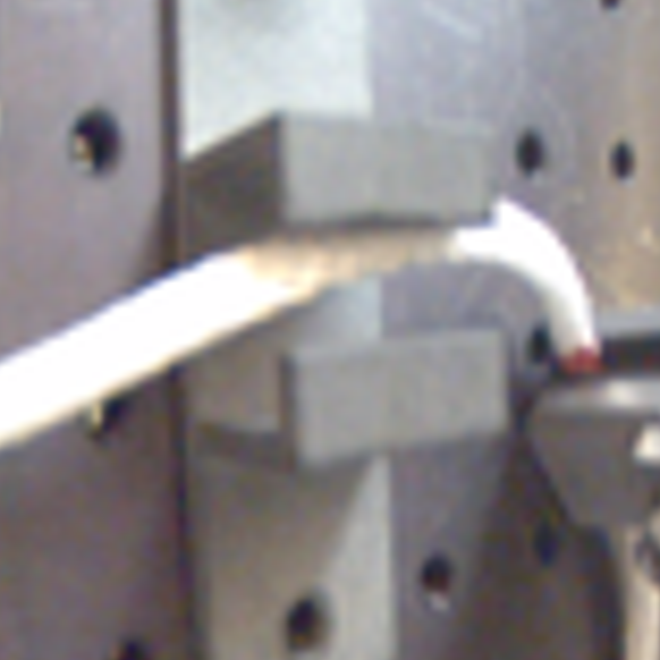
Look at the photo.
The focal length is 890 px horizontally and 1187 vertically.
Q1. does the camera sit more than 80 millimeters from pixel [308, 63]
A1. yep

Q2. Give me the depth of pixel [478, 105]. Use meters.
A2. approx. 0.136 meters

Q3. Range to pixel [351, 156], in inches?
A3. approx. 3.6 inches

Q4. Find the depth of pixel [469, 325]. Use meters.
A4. approx. 0.135 meters

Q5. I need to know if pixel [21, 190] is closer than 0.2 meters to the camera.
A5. yep

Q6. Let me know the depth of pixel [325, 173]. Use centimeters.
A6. approx. 8.9 centimeters

